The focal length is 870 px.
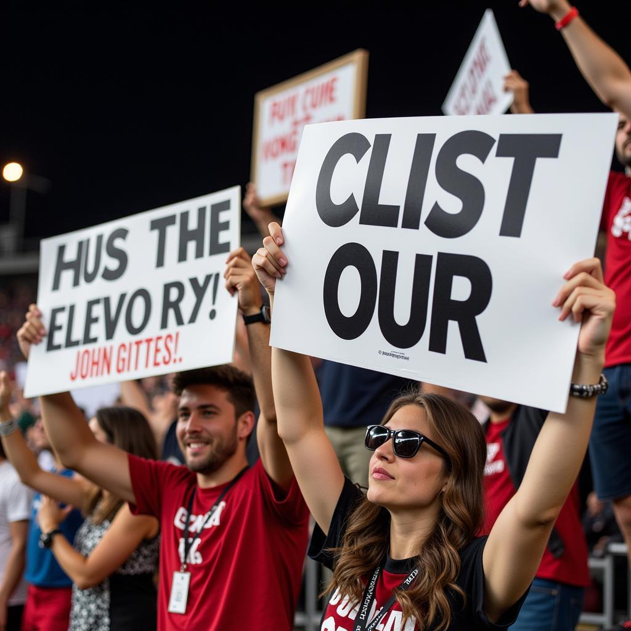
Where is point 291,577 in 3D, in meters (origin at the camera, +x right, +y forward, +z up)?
(-0.08, 2.77, -0.83)

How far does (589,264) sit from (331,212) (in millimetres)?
740

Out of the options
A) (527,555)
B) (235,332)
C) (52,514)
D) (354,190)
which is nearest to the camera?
(527,555)

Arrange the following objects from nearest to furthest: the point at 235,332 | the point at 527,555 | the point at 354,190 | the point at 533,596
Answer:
the point at 527,555 → the point at 354,190 → the point at 235,332 → the point at 533,596

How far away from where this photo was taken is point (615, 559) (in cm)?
580

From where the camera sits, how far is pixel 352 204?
2.17m

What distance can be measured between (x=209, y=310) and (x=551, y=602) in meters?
1.65

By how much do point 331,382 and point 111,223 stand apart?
4.16ft

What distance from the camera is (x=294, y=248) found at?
2279 mm

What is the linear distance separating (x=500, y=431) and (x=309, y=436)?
4.54 feet

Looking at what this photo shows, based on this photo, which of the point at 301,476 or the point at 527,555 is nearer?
the point at 527,555

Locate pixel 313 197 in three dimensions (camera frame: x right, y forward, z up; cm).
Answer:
(0, 227, 31)

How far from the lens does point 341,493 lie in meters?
2.31

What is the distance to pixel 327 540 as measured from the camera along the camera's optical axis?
2281 millimetres

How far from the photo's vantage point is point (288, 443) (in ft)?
7.68

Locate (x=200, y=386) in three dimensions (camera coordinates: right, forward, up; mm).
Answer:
(-408, 3098, -252)

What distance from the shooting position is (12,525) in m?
4.60

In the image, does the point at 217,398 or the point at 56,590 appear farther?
the point at 56,590

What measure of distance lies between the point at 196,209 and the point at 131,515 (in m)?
1.23

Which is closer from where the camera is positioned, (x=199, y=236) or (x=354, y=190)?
(x=354, y=190)

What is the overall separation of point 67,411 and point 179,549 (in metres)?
0.75

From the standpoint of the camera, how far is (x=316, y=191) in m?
2.27

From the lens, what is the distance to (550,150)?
179 centimetres
